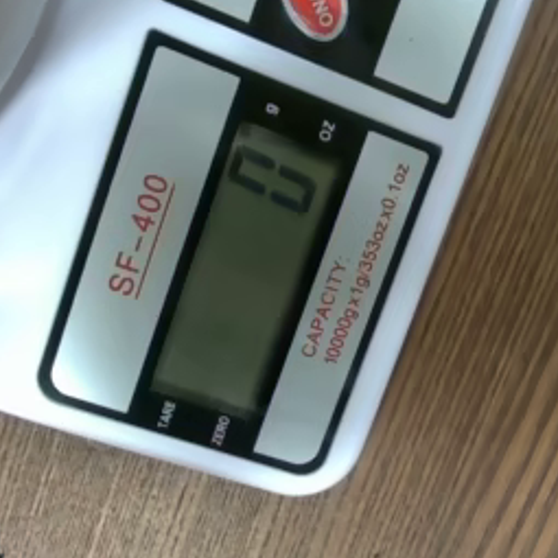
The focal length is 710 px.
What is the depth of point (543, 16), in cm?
14.5
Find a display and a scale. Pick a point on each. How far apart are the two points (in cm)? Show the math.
Display: pixel (241, 294), depth ≈ 13.1 cm
Scale: pixel (143, 274), depth ≈ 12.8 cm
Difference across the image ≈ 1.8 cm
Depth difference = 13.1 − 12.8 = 0.3 cm
Total distance = √(difference across the image² + depth difference²) = √(1.8² + 0.3²) = 1.8 cm
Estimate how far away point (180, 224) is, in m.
0.127
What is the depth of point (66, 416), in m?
0.130
